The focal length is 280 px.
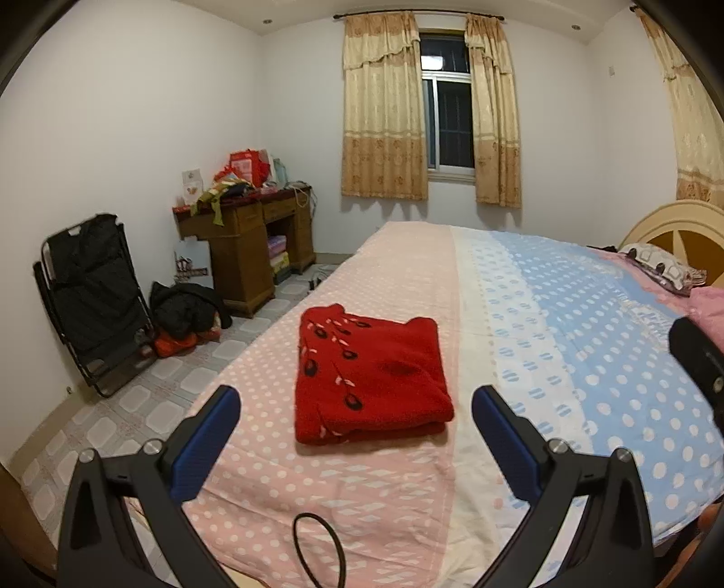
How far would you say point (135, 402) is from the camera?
3.389 ft

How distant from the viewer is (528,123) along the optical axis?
5.280 feet

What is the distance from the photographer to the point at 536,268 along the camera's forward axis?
33.57 inches

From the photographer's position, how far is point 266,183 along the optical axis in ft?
7.107

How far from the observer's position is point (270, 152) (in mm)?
2383

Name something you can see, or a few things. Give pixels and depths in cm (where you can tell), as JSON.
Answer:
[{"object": "small red knitted garment", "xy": [369, 376], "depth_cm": 34.5}, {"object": "wooden desk", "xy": [247, 244], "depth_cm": 167.7}, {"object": "bed sheet", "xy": [398, 480], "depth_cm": 25.8}, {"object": "black folding chair", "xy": [95, 299]}]

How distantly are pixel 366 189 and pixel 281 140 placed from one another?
3.344ft

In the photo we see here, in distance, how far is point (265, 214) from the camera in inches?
72.77

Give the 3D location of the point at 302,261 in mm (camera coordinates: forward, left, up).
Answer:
(2465, 463, 426)

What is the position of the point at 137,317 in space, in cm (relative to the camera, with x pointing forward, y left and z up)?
(120.9, 121.1, -5.4)

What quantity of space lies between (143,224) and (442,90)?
8.469ft

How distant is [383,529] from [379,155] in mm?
2443

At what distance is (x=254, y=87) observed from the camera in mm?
1992

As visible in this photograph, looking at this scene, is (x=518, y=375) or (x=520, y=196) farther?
(x=520, y=196)

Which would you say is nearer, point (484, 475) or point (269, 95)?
point (484, 475)

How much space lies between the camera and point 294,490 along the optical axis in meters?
0.241

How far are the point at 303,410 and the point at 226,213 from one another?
1.576 meters
